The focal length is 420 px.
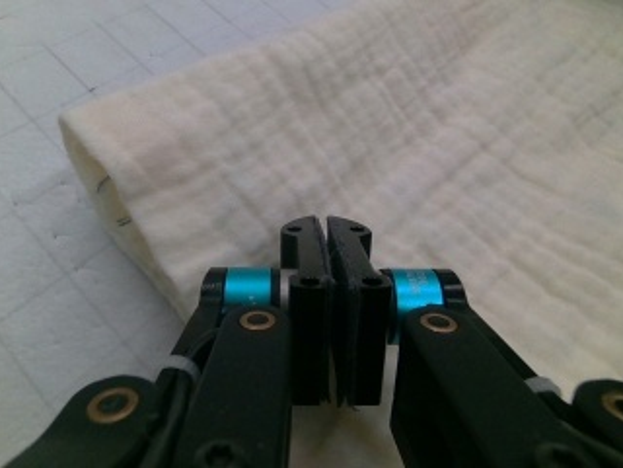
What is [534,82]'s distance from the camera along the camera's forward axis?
0.179 m

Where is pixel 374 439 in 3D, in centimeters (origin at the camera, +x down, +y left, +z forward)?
(4.5, -1.4, 9.3)

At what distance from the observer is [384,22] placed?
0.510 ft

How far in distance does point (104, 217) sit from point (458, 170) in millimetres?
113

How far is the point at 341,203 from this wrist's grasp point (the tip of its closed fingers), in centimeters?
1.7

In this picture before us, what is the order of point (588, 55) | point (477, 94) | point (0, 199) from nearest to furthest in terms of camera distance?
point (0, 199)
point (477, 94)
point (588, 55)

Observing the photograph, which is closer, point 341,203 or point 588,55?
point 341,203

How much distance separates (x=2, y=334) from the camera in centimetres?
9.2

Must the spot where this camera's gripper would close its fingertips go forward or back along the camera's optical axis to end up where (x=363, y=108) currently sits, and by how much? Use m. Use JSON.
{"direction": "forward", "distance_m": 0.030}

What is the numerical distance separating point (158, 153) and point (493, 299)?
0.329ft

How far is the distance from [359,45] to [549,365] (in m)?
0.116

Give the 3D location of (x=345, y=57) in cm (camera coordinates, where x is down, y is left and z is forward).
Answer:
(-6.0, -1.1, 14.4)

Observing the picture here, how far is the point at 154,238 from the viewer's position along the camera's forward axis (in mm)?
87

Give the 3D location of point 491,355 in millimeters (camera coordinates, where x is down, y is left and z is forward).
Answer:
(18, -26, 64)

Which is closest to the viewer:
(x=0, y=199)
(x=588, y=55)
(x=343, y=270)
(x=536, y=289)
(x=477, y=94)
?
(x=343, y=270)

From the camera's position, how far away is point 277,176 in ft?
0.351

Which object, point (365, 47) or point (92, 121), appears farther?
point (365, 47)

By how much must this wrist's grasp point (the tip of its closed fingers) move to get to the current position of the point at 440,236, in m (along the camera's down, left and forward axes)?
(-0.007, -0.038, 0.019)

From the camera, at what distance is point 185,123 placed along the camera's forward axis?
96 millimetres

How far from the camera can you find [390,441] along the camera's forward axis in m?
0.092

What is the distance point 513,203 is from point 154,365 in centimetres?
12.2

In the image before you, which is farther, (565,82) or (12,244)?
(565,82)

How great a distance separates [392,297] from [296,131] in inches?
2.23

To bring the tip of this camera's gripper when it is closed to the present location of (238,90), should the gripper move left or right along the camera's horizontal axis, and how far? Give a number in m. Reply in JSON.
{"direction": "left", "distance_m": 0.020}

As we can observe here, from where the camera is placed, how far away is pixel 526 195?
0.149m

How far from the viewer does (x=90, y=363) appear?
0.094 metres

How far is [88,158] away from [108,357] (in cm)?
4.6
